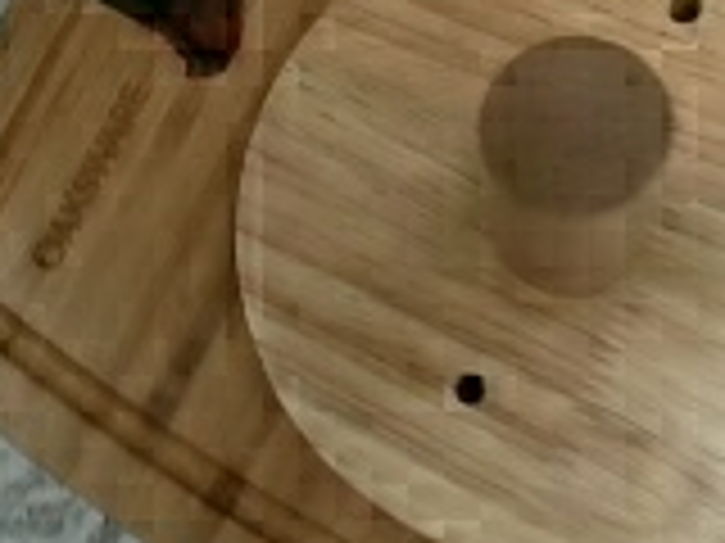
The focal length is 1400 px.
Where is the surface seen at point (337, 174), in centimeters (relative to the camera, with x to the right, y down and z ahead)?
(-0.5, -2.1, 29.9)

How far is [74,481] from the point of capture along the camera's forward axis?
1.042 feet

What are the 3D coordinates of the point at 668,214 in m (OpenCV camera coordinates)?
(0.062, -0.011, 0.288)

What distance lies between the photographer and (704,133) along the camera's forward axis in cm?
29.1

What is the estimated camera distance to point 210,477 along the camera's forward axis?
12.34 inches

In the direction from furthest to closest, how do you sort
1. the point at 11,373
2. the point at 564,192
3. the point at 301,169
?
the point at 11,373 → the point at 301,169 → the point at 564,192

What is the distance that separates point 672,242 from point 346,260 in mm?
67

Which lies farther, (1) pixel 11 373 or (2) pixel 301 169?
(1) pixel 11 373

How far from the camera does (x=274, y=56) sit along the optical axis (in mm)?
332

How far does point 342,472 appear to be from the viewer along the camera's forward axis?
0.936 ft

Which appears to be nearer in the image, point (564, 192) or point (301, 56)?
point (564, 192)

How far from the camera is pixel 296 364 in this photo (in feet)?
0.955

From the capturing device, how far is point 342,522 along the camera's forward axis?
307 mm

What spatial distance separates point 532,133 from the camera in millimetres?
226

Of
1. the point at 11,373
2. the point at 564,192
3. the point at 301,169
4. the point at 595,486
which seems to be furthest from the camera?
the point at 11,373

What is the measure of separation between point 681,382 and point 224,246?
0.109 meters

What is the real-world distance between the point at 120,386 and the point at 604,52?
147 millimetres

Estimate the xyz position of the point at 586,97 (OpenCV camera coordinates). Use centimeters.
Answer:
(3.6, -2.8, 22.6)

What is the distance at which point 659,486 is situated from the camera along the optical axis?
278 millimetres

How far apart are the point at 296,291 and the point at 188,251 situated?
0.138 feet

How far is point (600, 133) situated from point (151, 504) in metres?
0.144

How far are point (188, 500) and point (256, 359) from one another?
0.035m

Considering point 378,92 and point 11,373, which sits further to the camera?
point 11,373
